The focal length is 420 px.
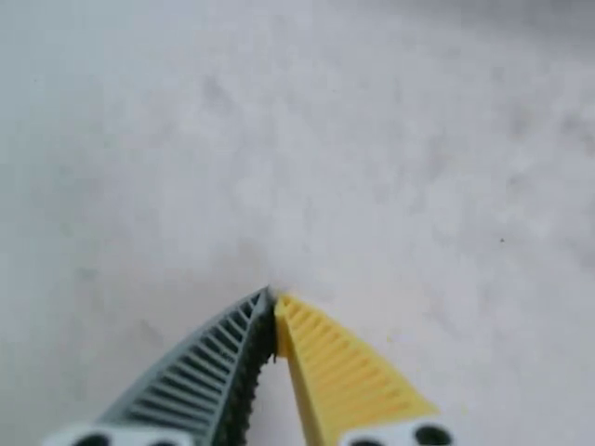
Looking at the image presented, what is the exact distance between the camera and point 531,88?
15.0cm

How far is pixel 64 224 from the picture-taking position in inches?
6.43

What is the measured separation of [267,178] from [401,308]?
0.07 metres

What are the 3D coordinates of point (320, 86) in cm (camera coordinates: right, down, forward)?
(0.9, -5.3, 16.1)

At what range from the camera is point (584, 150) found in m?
0.14

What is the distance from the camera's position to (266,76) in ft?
0.54

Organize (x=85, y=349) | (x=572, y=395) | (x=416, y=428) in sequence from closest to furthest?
(x=416, y=428) < (x=572, y=395) < (x=85, y=349)

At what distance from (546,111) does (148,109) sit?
0.15m

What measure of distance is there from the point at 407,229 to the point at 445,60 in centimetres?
6.6

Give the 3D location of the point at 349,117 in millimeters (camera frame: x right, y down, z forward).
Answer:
(19, -40, 157)

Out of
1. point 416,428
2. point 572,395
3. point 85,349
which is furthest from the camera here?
point 85,349

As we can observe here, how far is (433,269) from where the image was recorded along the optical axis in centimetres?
14.1

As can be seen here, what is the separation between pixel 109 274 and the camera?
0.513 feet

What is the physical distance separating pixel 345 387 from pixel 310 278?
60 millimetres

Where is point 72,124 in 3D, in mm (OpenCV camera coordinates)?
(-92, -41, 173)

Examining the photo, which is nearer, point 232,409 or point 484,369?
point 232,409

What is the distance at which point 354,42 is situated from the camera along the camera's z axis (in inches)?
6.44

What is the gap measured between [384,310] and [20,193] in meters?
0.15

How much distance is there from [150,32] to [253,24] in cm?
4.4

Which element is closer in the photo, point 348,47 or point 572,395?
point 572,395

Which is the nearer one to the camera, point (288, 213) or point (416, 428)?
point (416, 428)

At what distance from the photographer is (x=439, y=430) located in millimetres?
75

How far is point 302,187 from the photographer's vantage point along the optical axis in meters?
0.15
